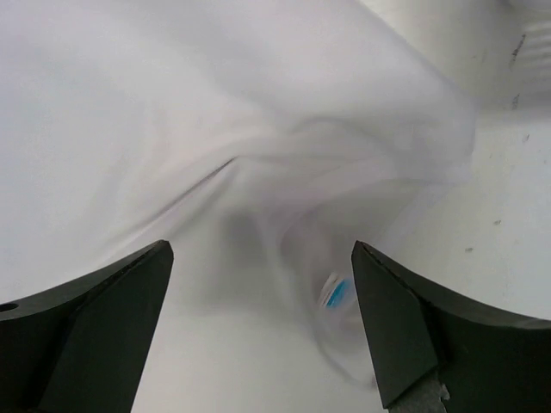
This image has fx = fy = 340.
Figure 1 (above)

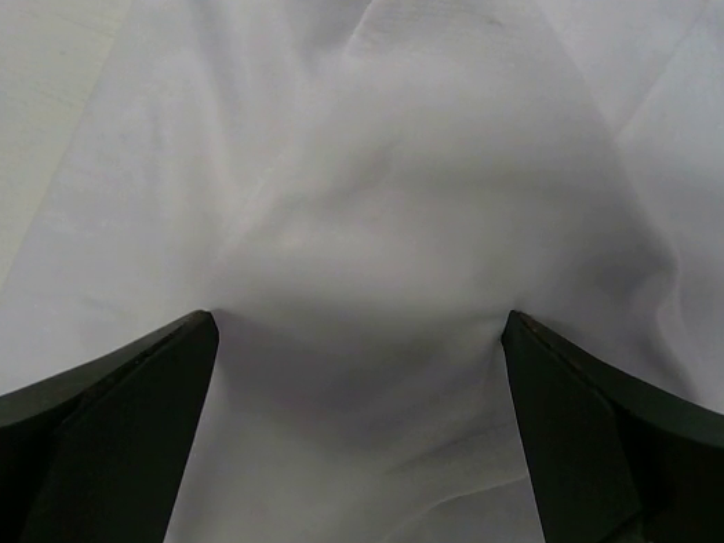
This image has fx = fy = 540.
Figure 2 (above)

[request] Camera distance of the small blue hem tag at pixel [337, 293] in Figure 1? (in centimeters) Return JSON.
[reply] {"value_cm": 20.6}
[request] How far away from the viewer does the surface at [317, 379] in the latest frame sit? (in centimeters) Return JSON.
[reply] {"value_cm": 16.7}
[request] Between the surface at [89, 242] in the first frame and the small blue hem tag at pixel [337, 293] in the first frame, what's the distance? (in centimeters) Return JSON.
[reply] {"value_cm": 15.3}
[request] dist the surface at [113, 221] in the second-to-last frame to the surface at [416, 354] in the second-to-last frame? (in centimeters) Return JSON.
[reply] {"value_cm": 17.5}
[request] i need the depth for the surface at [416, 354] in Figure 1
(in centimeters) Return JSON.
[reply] {"value_cm": 8.4}
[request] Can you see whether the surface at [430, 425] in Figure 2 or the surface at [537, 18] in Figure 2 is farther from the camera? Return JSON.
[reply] {"value": "surface at [430, 425] in Figure 2"}
